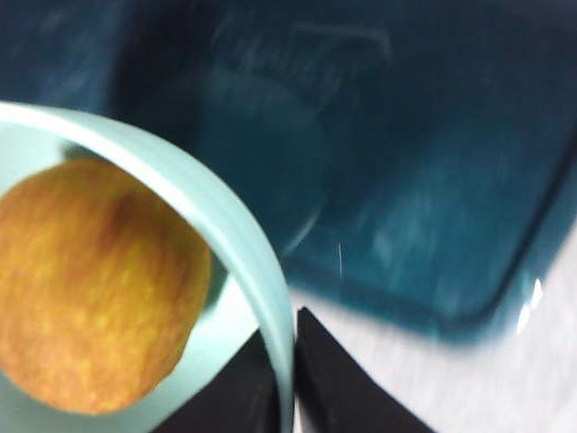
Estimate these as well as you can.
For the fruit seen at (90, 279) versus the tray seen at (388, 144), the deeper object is the tray.
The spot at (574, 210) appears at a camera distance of 185 millimetres.
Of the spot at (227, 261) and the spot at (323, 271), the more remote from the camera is the spot at (323, 271).
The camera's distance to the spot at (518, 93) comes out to 175 millimetres.
